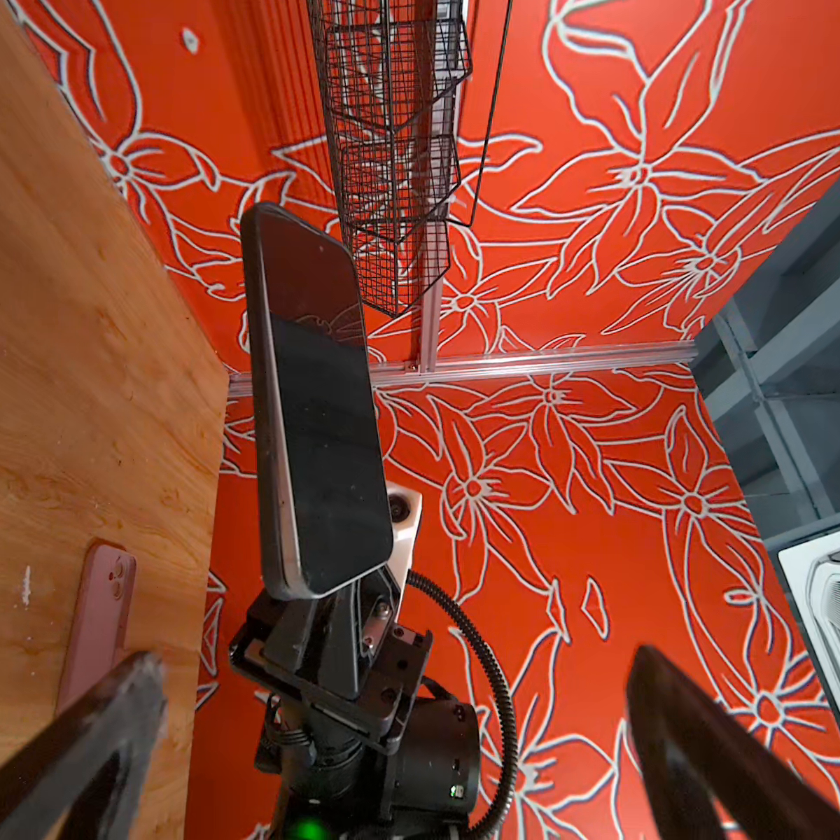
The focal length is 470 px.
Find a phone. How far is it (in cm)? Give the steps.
Position in the image: (327, 535)
Endpoints: (307, 225), (329, 593)
Size in the image = √((329 − 307)² + (593 − 225)²) = 369 px
Real size ≈ 14.9 cm
Distance from the camera = focal length × real size / size in the image = 470 × 14.9 / 369 = 19.0 cm
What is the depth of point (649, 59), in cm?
49.8
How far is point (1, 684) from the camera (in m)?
0.351
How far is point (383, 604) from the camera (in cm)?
26.1
